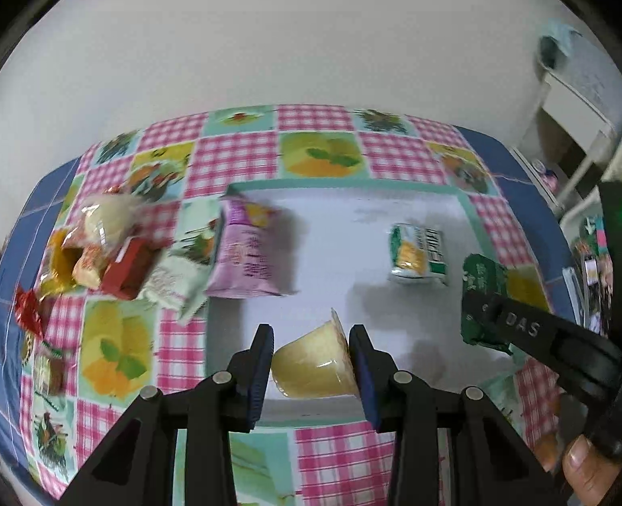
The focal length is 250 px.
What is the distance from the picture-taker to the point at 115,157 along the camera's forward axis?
1.020 ft

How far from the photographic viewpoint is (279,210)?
267 mm

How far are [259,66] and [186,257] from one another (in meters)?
0.330

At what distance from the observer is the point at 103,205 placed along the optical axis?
0.188 m

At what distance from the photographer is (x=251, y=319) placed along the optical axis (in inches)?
8.06

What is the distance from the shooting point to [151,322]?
0.644 ft

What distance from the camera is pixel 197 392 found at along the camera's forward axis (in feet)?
0.211

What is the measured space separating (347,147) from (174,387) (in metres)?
0.355

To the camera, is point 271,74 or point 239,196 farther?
point 271,74

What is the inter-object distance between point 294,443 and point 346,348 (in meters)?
0.122

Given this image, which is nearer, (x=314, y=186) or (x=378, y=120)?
(x=314, y=186)

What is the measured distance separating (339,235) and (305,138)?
17.2cm

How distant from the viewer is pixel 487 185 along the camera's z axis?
32.9 centimetres

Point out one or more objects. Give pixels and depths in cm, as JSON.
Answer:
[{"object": "yellow jelly cup", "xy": [314, 364], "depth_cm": 10.0}, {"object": "white tray", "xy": [350, 241], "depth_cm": 25.1}, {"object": "checked tabletop", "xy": [238, 157], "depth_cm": 30.9}, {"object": "purple snack bag", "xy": [246, 254], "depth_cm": 19.2}, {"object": "green-and-yellow packet", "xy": [418, 254], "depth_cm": 21.4}, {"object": "dark green packet", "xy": [483, 286], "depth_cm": 15.8}]

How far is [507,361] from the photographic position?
180mm

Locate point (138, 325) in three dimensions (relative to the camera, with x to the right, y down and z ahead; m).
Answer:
(-0.171, 0.068, 0.193)

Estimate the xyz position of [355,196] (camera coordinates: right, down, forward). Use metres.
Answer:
(0.052, -0.066, 0.279)

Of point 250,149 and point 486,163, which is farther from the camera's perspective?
point 486,163
